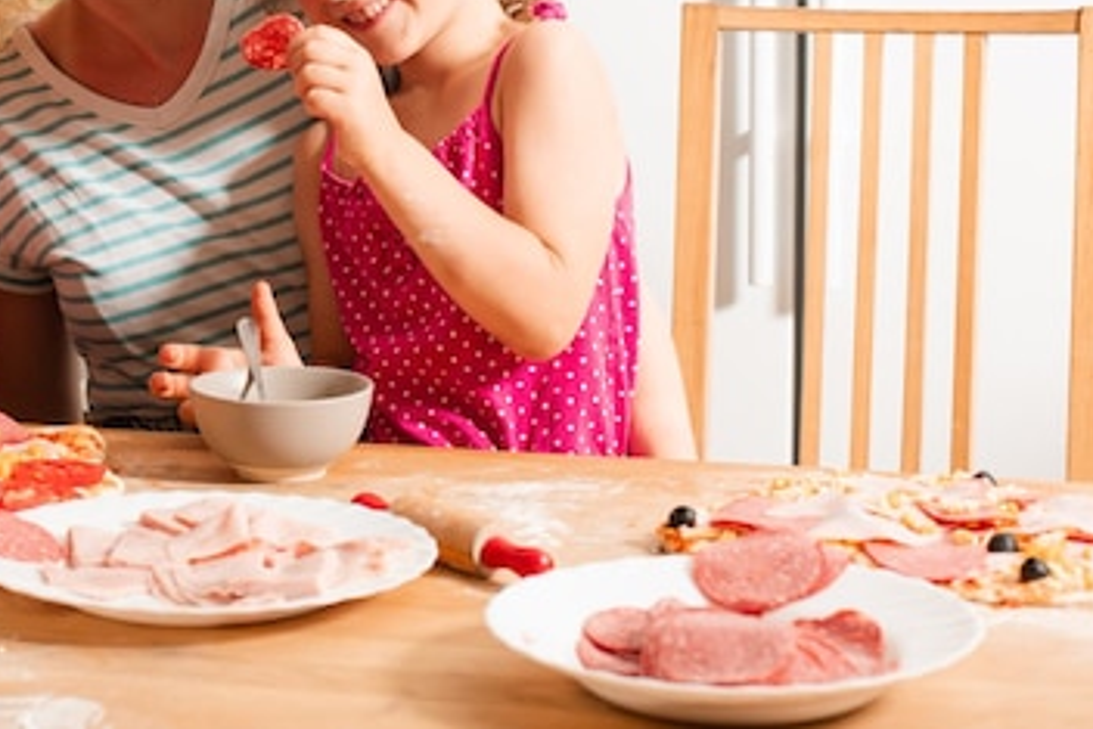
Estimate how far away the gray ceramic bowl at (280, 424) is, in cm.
156.1
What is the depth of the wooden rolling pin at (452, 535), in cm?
136.0
